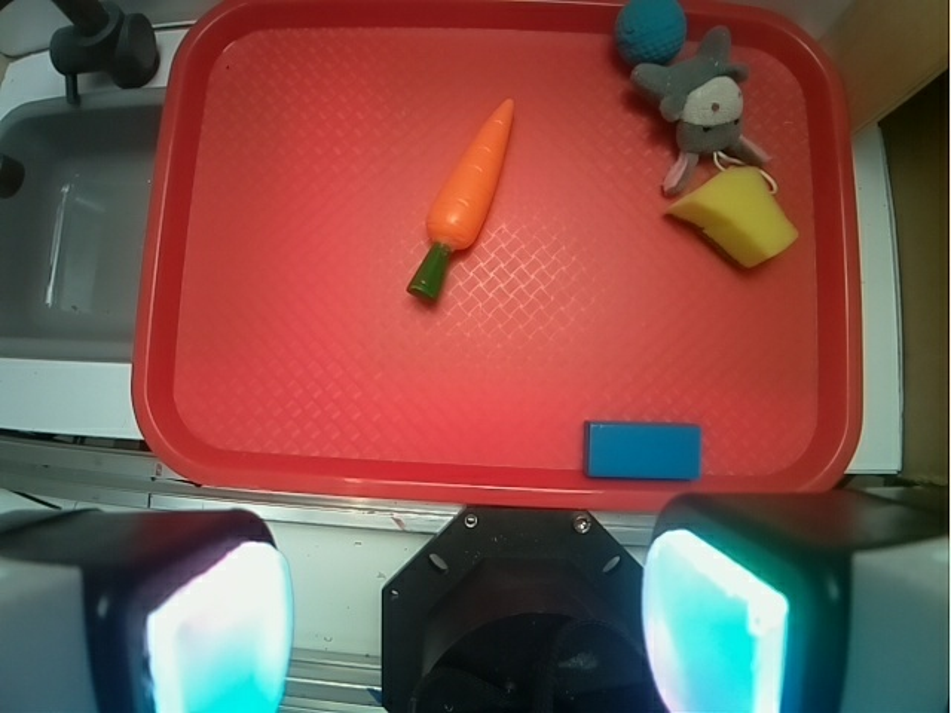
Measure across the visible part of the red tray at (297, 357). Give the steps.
Actual span ≈ 42.5 cm
Edges: (144, 255), (856, 255)
Span in pixels = 856 − 144 = 712 px
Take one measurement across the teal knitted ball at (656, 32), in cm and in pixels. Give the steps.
Actual span ≈ 4.1 cm
Edges: (615, 32), (685, 32)
Span in pixels = 685 − 615 = 70 px
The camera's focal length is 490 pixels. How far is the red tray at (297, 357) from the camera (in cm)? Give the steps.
Distance = focal length × actual span ÷ span in pixels = 490 × 42.5 ÷ 712 = 29.2 cm
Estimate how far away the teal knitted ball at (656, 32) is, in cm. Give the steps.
Distance = focal length × actual span ÷ span in pixels = 490 × 4.1 ÷ 70 = 28.7 cm
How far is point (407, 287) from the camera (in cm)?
27.3
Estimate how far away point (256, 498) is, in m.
0.284
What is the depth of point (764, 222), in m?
0.264
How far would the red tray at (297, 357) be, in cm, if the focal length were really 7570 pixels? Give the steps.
Distance = focal length × actual span ÷ span in pixels = 7570 × 42.5 ÷ 712 = 451.9 cm
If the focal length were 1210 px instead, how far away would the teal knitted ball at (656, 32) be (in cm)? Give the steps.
Distance = focal length × actual span ÷ span in pixels = 1210 × 4.1 ÷ 70 = 70.9 cm
